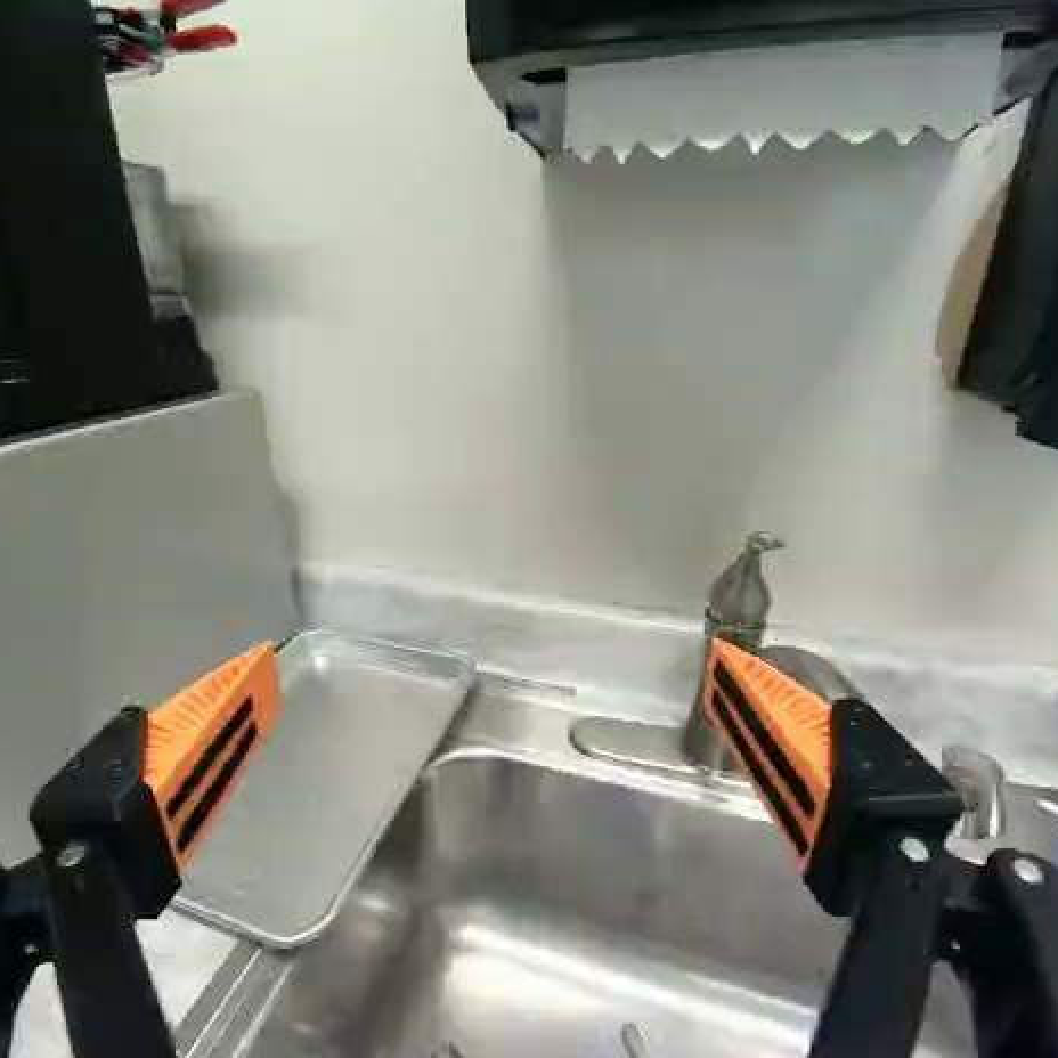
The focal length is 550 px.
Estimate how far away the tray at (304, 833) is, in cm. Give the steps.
Physical size ≈ 31.2 cm
Edge pixels: (259, 940), (385, 644)
Size in the image = √((385 - 259)² + (940 - 644)²) = 322 px
Depth = focal length · physical size / size in the image = 550 · 31.2 / 322 = 53.3 cm
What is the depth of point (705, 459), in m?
0.512
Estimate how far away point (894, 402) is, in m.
0.451
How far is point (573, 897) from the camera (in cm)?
52.5
